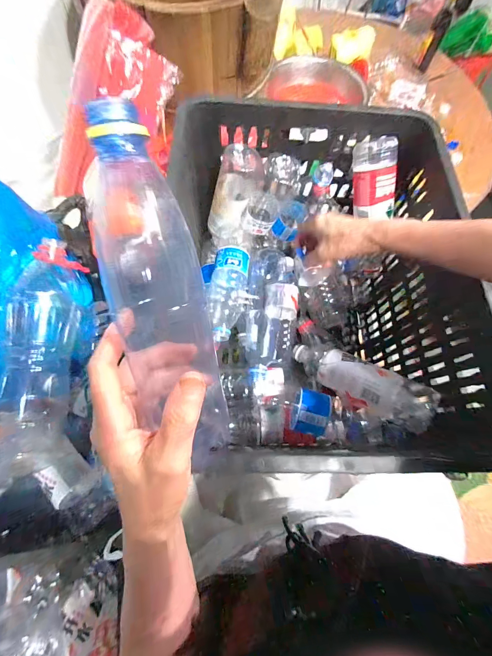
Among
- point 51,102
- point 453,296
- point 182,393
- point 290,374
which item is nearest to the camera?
point 182,393

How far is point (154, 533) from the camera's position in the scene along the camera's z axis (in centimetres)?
20.8

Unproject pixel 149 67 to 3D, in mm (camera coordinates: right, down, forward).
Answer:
(-198, -532, 603)

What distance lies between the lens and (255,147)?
482 millimetres

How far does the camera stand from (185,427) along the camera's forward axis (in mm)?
181

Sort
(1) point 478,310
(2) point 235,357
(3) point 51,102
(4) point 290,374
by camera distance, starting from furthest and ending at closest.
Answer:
1. (3) point 51,102
2. (2) point 235,357
3. (4) point 290,374
4. (1) point 478,310

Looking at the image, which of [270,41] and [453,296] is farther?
[270,41]

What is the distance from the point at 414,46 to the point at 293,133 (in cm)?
129.2

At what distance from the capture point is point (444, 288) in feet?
1.294

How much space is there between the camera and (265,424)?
0.466 metres

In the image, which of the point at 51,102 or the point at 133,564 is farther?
the point at 51,102

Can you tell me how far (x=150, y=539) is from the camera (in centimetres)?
21.1

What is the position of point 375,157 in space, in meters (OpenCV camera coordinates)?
(0.201, -0.265, 0.458)

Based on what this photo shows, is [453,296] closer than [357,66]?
Yes

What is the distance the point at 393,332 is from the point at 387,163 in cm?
26.9

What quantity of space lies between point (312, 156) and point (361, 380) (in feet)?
1.241

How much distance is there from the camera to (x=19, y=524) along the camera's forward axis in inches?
22.37

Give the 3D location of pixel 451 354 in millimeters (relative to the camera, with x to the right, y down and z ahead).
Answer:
(267, 34, 382)

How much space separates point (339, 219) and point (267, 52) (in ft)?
1.965

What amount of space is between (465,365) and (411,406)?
0.267 ft

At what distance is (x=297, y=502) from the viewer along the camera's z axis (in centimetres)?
57.3

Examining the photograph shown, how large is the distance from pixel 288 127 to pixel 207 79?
38.7 centimetres

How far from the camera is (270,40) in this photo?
0.685 m
